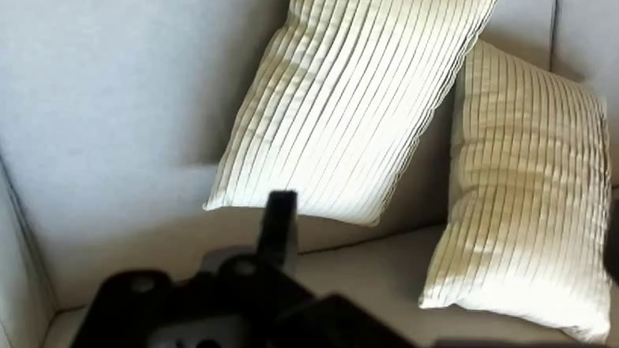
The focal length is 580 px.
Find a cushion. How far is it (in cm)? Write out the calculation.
Location: (389, 7)
Edges: (265, 52), (426, 124)
Size in pixels = sqrt((426 - 265)^2 + (124 - 52)^2) = 176 px
Physical size ≈ 25.0 cm
Distance from the camera = focal length * physical size / size in pixels = 580 * 25.0 / 176 = 82.4 cm
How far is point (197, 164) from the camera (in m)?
0.86
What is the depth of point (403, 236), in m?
1.00
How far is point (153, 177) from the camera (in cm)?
84.5
